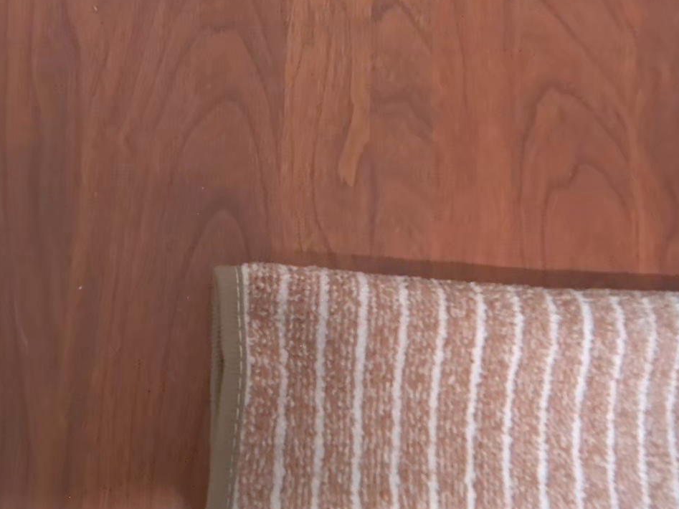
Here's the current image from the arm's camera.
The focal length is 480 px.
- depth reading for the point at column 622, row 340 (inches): 7
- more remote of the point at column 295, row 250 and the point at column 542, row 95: point at column 542, row 95
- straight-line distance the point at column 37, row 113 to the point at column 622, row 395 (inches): 9
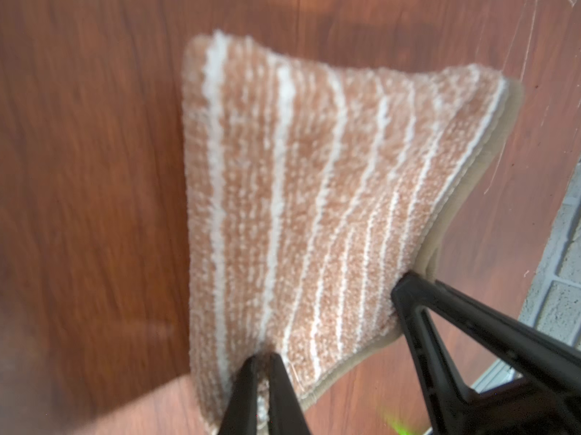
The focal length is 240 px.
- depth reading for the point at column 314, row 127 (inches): 3
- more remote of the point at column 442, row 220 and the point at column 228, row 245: point at column 442, row 220
